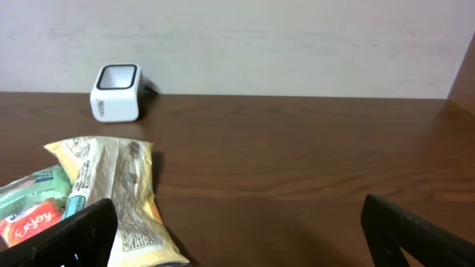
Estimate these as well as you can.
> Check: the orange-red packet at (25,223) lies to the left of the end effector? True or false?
True.
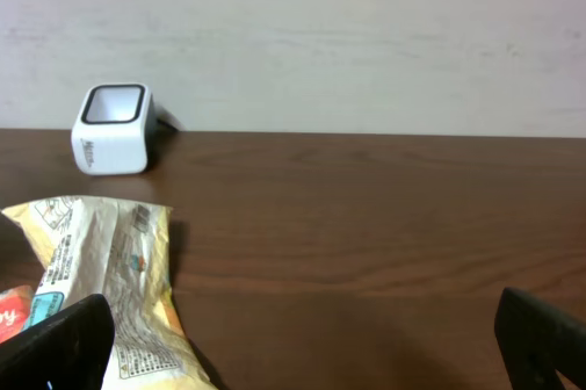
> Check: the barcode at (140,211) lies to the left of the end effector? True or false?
True.
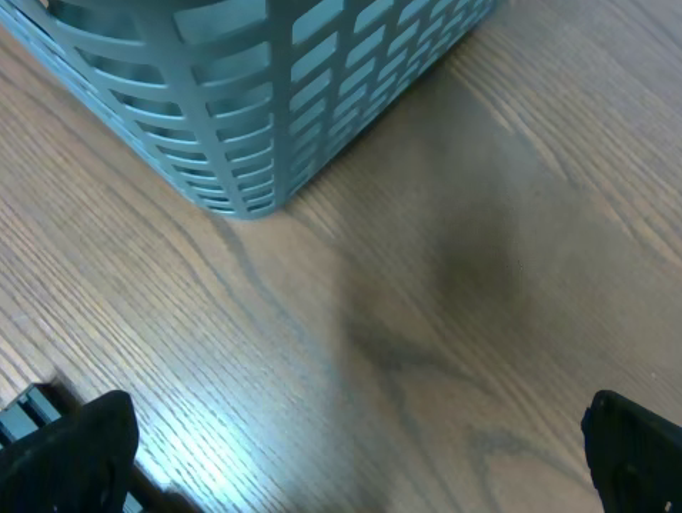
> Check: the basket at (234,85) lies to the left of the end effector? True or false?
True.
